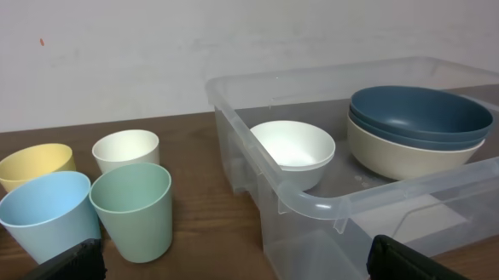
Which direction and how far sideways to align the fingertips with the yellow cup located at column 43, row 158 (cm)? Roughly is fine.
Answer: Left by 23 cm.
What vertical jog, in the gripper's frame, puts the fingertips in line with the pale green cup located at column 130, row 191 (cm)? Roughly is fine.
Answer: Down by 10 cm.
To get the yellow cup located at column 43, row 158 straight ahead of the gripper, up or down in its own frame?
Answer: Down.
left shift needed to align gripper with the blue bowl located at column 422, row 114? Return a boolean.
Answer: False
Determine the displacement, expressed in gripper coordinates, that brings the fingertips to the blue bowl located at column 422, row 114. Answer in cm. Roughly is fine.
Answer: Right by 29 cm, down by 6 cm, forward by 33 cm.
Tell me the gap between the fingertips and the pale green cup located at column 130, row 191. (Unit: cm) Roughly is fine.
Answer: 24 cm.
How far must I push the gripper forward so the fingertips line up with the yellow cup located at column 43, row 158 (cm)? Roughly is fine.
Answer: 23 cm.
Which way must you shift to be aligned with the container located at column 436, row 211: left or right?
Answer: Right.
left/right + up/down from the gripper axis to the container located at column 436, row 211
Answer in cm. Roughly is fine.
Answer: Right by 16 cm, down by 6 cm.
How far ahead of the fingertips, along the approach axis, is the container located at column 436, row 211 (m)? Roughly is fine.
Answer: 0.11 m.
